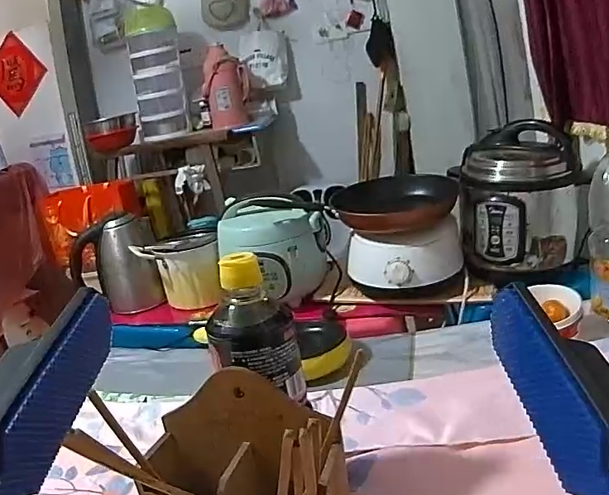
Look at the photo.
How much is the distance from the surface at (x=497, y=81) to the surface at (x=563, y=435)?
Roughly 227.3 cm.
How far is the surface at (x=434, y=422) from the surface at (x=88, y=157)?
Roughly 233.1 cm.
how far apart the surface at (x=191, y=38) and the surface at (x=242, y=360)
Roughly 229.5 cm.
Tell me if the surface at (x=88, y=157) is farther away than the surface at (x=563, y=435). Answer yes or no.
Yes.
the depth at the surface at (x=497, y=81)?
Roughly 207.4 cm.
